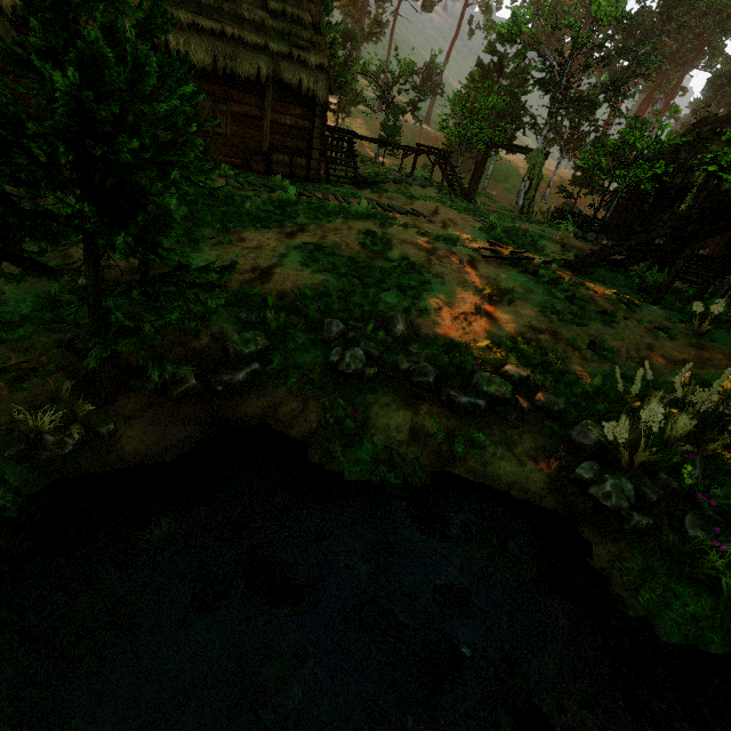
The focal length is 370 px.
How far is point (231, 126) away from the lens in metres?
13.7

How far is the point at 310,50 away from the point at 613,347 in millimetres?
15157

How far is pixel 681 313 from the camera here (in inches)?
299

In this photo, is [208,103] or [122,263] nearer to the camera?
[122,263]

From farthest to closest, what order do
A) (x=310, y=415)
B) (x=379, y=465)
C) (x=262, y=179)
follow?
(x=262, y=179) → (x=310, y=415) → (x=379, y=465)

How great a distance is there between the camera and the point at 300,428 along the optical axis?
425 centimetres

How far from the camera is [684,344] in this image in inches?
253

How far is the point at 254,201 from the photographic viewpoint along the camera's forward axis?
957cm

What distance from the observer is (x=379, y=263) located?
7992 millimetres

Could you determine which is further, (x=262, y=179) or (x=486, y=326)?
(x=262, y=179)

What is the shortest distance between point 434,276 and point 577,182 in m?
31.1

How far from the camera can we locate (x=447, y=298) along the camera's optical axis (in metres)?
7.21

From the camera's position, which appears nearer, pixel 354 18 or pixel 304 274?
pixel 304 274

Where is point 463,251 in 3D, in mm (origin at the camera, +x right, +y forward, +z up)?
(2515, 9414, 2927)

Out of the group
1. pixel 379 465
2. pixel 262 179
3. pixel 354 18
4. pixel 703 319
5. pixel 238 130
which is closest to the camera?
pixel 379 465

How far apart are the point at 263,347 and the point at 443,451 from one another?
2.62 metres

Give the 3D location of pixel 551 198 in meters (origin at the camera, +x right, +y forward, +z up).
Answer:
(22.42, 44.16, 20.22)

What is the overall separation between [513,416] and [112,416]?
4.62 meters

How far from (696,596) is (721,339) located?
5.52 m

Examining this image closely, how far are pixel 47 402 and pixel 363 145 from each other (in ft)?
140

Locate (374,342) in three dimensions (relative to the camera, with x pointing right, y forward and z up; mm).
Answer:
(121, 5145, 330)

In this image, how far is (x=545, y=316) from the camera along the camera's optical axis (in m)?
6.98

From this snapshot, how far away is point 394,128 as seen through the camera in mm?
24000
